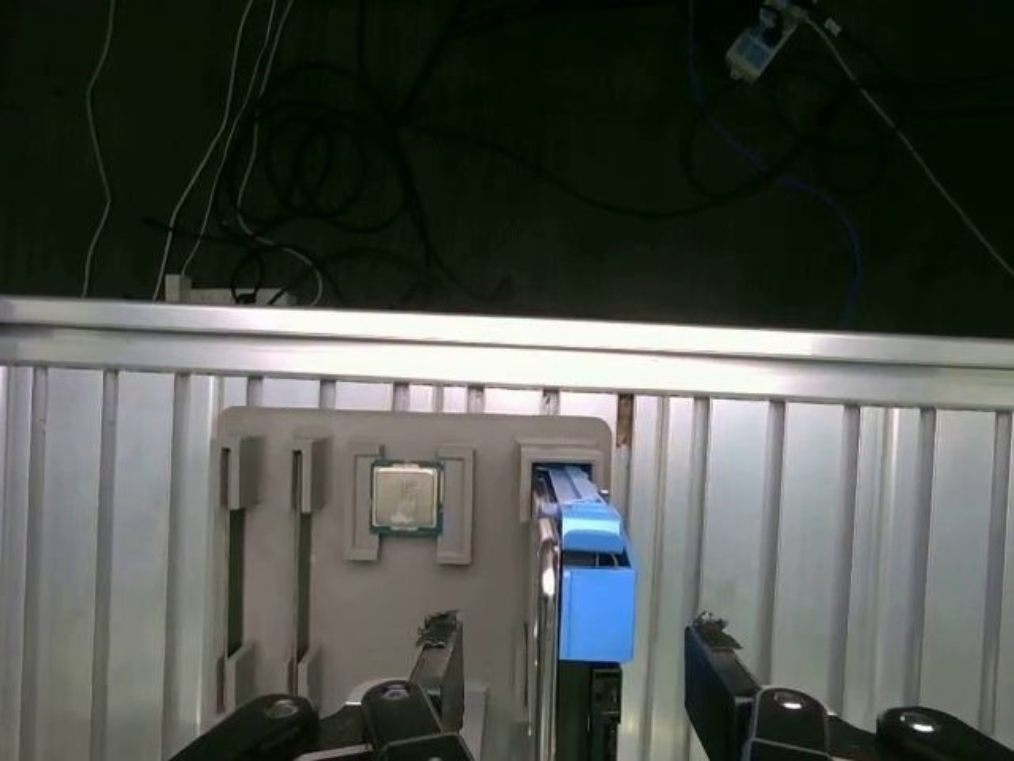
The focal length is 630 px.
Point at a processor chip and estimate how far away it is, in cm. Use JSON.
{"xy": [407, 497], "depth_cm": 31.6}
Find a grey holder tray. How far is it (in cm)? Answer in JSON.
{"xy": [303, 541], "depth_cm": 32.1}
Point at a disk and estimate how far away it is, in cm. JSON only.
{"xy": [582, 609], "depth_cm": 17.4}
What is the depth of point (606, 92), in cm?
115.1
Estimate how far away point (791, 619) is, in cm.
33.2
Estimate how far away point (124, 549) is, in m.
0.34
